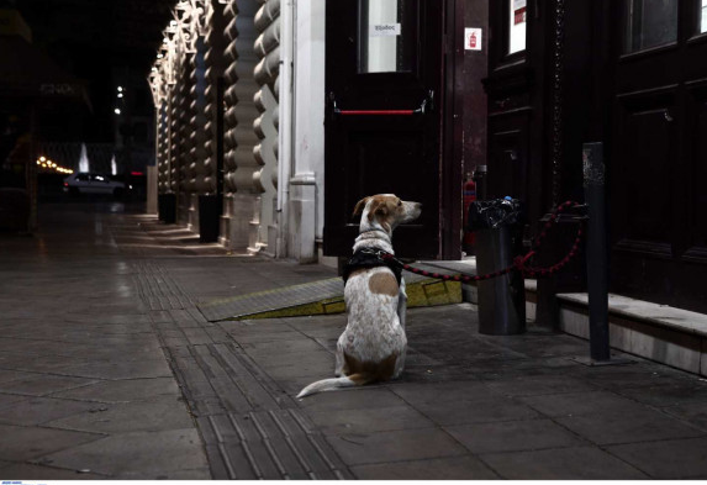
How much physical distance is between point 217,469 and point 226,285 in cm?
699

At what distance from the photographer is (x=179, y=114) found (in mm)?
28377

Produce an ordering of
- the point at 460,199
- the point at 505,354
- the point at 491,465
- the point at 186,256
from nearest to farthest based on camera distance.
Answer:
the point at 491,465, the point at 505,354, the point at 460,199, the point at 186,256

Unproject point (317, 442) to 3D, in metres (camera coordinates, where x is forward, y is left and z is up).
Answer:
(4.25, 0.16, -0.88)

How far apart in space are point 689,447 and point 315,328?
3.99 metres

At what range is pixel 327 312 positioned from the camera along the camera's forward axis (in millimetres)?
8461

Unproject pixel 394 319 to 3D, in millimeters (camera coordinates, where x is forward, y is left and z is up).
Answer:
(5318, -224, -420)

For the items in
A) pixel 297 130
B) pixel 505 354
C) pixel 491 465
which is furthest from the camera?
pixel 297 130

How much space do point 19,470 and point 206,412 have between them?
3.79ft

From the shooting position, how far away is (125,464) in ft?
12.9

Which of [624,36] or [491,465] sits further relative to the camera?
[624,36]

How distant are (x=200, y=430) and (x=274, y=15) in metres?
10.6

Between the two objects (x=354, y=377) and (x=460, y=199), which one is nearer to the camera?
(x=354, y=377)

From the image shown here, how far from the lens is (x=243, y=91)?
55.7 ft

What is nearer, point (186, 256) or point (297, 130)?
point (297, 130)

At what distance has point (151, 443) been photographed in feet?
14.0

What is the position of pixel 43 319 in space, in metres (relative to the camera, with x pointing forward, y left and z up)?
(8.18, 2.62, -0.65)

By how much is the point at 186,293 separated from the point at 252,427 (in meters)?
5.76

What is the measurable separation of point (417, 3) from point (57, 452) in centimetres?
680

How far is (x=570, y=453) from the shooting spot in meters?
4.02

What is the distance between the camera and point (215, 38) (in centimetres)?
1981

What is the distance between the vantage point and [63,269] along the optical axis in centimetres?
1281

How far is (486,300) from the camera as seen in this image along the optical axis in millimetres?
7169
